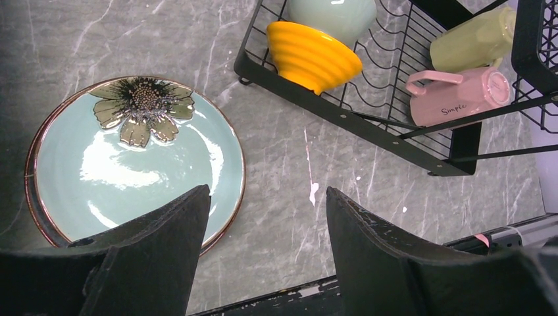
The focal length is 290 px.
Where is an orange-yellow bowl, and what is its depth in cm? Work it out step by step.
Position in the image: (316, 62)
Edges: (267, 36), (350, 79)
Size in the image = √((350 − 267)² + (79 − 36)²) = 93 px
Actual size ≈ 10.8 cm
Depth = focal length × actual size / size in the image = 290 × 10.8 / 93 = 33.7 cm
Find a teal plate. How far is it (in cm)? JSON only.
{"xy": [136, 141], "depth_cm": 30.6}
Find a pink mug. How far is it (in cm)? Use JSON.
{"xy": [464, 93], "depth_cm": 39.2}
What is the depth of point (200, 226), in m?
0.132
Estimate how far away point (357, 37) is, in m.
0.364
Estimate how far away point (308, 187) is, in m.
0.406
